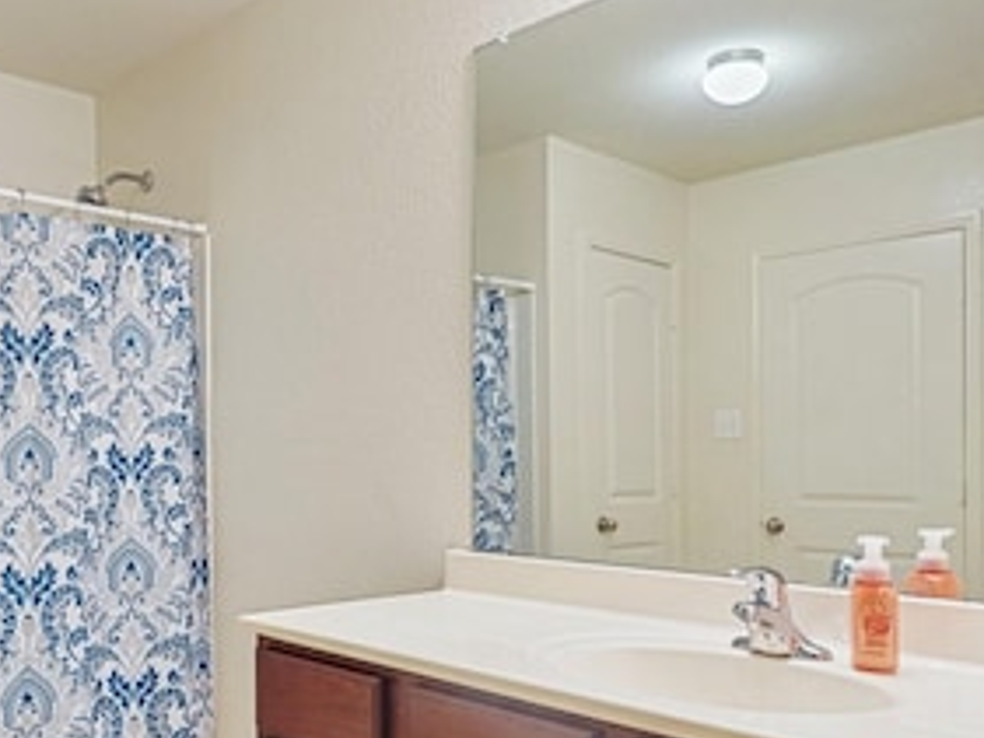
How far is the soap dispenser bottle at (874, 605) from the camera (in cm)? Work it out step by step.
Endpoints: (872, 535), (874, 675)
Actual size ≈ 18.6 cm
Size in the image = √((874 - 872)² + (675 - 535)²) = 140 px
Focal length ≈ 1000 px
Distance = focal length · actual size / size in the image = 1000 · 18.6 / 140 = 132.9 cm
